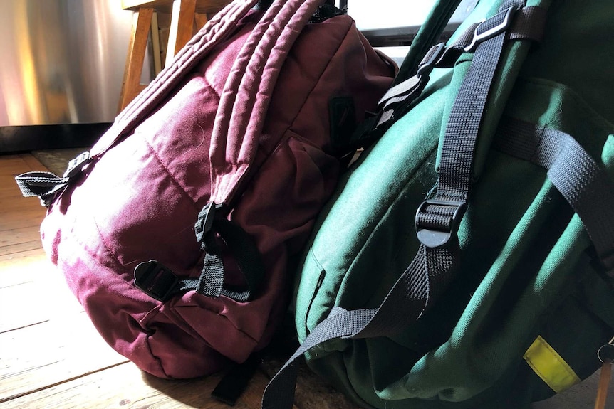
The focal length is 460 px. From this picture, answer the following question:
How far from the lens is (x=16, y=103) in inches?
57.5

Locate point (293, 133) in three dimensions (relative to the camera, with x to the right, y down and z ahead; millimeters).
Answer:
(-14, -76, 494)

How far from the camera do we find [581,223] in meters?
0.31

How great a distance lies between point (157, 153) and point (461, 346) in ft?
1.19

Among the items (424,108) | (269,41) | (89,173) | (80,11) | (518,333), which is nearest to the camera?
(518,333)

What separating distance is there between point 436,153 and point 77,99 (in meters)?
1.53

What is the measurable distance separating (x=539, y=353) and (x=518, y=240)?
0.11 m

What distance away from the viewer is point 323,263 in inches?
17.0

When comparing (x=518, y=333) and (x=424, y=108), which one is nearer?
(x=518, y=333)

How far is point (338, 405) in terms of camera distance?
0.48 meters

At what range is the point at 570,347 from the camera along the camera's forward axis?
374mm

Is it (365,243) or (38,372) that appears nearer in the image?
(365,243)

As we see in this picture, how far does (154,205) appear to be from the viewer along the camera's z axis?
0.48 meters

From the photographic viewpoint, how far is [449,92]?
38 cm

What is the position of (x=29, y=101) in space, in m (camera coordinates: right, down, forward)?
(-0.89, -0.33, 1.48)

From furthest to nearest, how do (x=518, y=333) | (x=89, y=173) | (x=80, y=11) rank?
(x=80, y=11)
(x=89, y=173)
(x=518, y=333)

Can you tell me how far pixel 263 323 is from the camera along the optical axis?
18.7 inches

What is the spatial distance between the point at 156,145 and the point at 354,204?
9.4 inches

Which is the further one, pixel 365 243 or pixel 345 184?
pixel 345 184

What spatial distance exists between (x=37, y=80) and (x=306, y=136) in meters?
1.35

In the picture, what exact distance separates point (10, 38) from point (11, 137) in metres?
0.31

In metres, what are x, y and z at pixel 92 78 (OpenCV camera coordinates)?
(-0.74, -0.44, 1.60)

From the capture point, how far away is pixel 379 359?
0.41 metres
